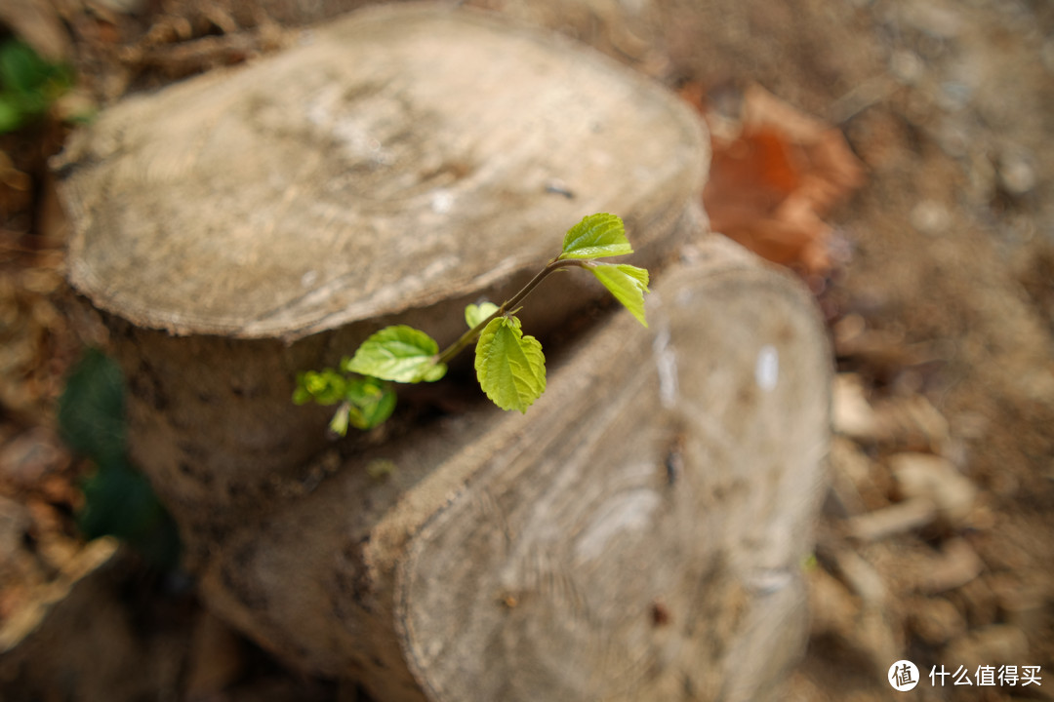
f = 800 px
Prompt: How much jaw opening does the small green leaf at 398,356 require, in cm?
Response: 1.5 cm.

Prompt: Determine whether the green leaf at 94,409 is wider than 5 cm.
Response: Nope.

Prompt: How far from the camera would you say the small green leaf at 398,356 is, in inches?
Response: 8.0 in.

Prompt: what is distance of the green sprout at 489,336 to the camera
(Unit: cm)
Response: 17.4 cm.

